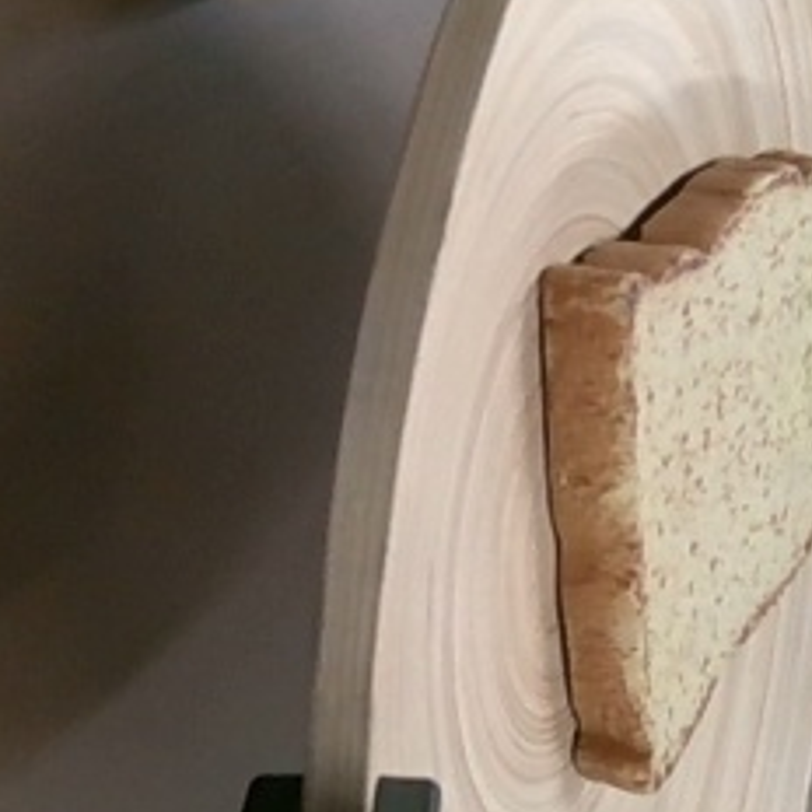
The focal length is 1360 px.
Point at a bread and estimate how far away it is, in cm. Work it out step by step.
Location: (726, 435)
Opposite edges: (707, 162), (707, 705)
Apparent size = 705 - 162 = 543 px
True size: about 11.3 cm
Distance from the camera = focal length * true size / apparent size = 1360 * 11.3 / 543 = 28.3 cm
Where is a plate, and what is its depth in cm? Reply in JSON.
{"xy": [502, 316], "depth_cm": 22.4}
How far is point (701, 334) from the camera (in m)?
0.258
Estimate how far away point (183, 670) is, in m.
0.302
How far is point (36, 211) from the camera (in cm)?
25.7
